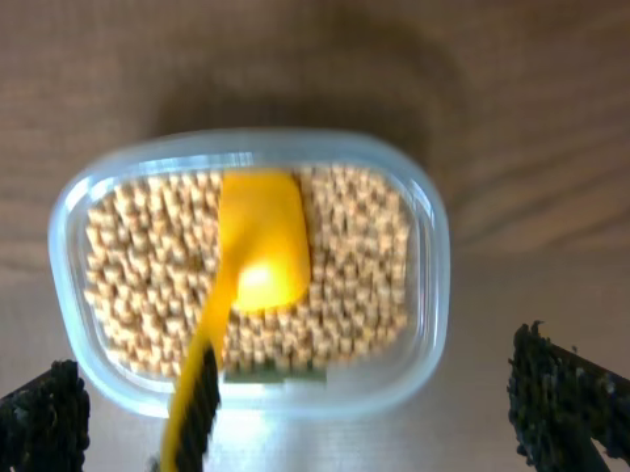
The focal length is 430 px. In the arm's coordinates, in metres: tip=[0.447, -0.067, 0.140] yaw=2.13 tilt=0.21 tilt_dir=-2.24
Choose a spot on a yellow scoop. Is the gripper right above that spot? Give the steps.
Yellow scoop: pixel (261, 282)
Going straight down, the gripper lands at: (297, 274)
Error right in the picture ≈ -0.014 m
Error up in the picture ≈ -0.003 m
Picture right, in the arm's axes = (cos(yaw), sin(yaw)) = (cos(2.13), sin(2.13)) = (-0.531, 0.848)
Picture up, in the arm's axes = (-sin(yaw), cos(yaw)) = (-0.848, -0.531)
Move = error right · picture right + error up · picture up = -0.014 · (-0.531, 0.848) + (-0.003) · (-0.848, -0.531) = (0.010, -0.010) m
Target = tip + move = (0.447, -0.067) + (0.010, -0.010) = (0.457, -0.077) m
Length of the move = √(0.010² + (-0.010)²) = 0.014 m
Lined up (within 0.02 m)? 0.014 < 0.02, so yes
